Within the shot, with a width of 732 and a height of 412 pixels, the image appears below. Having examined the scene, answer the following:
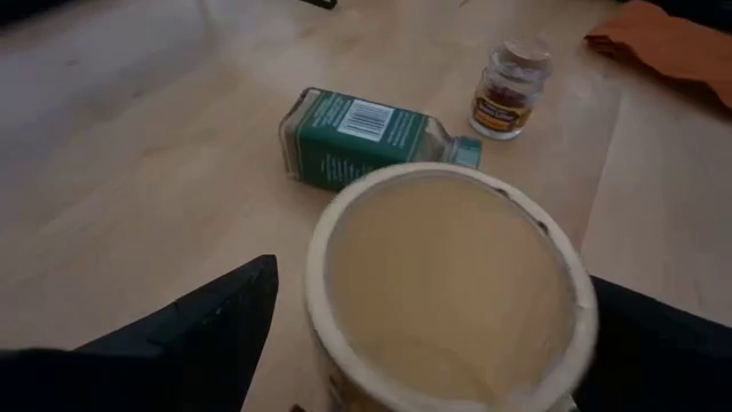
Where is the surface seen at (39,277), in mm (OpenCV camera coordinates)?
(-161, 33, 179)

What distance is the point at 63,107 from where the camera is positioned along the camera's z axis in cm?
25.3

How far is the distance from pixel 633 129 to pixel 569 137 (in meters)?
0.06

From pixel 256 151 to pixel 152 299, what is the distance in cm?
10.7

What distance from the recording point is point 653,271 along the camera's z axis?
204 mm

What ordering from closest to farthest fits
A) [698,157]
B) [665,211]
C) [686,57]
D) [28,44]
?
[665,211] → [698,157] → [28,44] → [686,57]

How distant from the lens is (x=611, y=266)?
20.5 centimetres

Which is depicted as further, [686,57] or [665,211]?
[686,57]

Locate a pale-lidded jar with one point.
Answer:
(450, 280)

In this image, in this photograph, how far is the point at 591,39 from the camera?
0.34 m

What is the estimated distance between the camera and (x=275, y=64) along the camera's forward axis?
299 mm

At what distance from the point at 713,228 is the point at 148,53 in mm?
420

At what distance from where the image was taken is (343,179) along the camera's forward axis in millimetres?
208

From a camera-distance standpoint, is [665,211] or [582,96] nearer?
[665,211]

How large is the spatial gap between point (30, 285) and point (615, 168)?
1.136 feet

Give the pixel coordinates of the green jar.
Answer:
(372, 131)

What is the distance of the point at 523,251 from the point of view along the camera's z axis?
87mm

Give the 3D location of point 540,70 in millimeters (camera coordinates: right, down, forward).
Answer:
(104, -84, 223)

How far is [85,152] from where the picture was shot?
0.753ft
